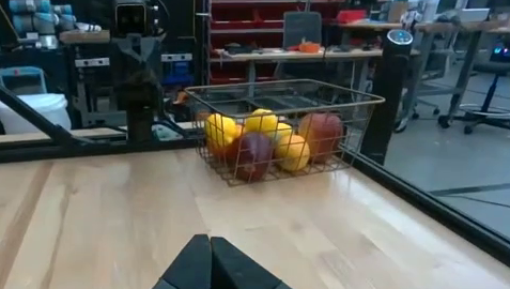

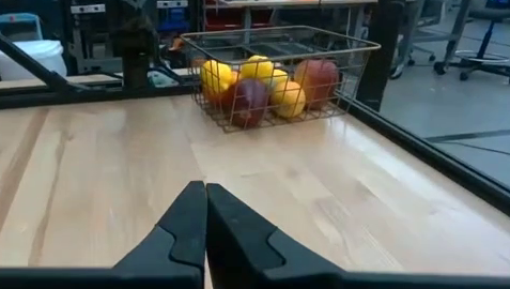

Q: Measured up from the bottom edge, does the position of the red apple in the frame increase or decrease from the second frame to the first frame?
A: decrease
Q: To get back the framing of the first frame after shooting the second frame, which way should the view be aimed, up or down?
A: up
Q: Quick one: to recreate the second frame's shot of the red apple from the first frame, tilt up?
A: no
